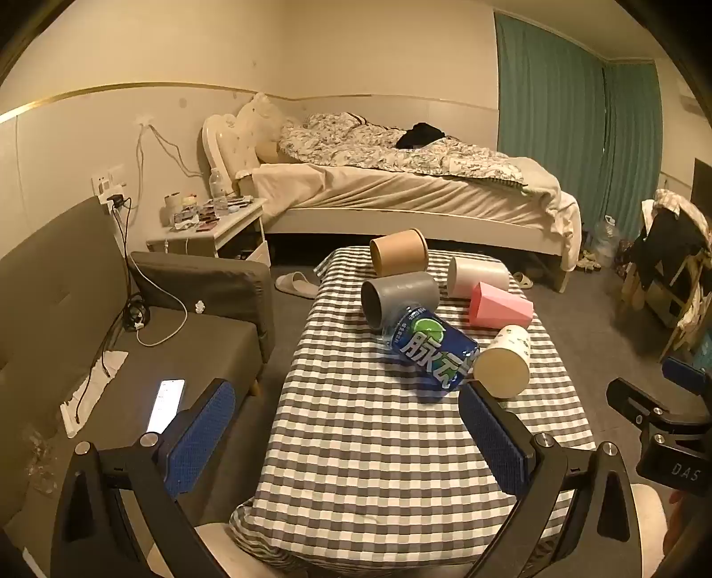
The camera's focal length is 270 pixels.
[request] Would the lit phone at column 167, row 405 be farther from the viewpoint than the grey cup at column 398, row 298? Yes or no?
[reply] Yes
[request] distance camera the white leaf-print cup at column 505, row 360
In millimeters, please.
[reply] Around 266mm.
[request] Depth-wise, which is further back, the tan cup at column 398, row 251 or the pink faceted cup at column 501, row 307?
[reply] Looks like the tan cup.
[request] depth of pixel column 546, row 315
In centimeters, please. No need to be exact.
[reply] I'd say 120cm.
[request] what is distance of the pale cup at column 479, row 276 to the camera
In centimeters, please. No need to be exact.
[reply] About 41cm from the camera.
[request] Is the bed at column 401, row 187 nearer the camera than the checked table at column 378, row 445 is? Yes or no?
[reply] No
